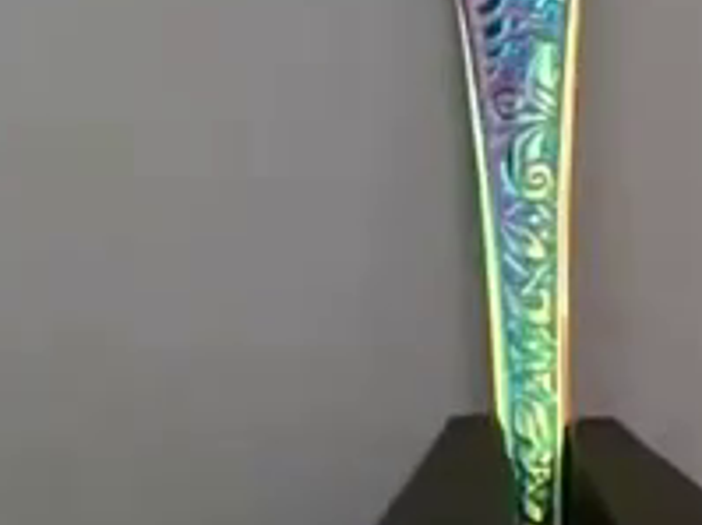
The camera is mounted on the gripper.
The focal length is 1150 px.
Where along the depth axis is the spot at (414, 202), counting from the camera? 12.2 cm.
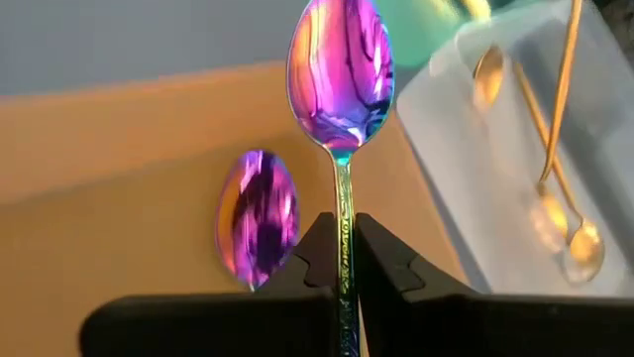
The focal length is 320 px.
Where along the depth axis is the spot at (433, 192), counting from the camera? 23.3 cm.
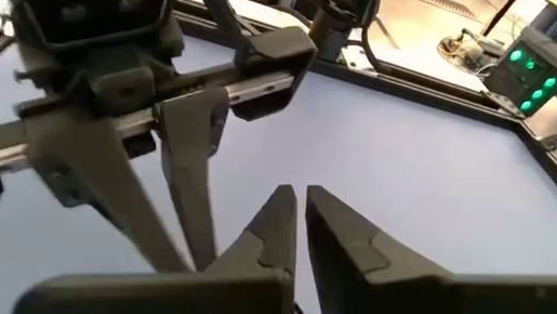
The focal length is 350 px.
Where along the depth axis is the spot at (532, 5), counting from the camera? 328.6 cm.
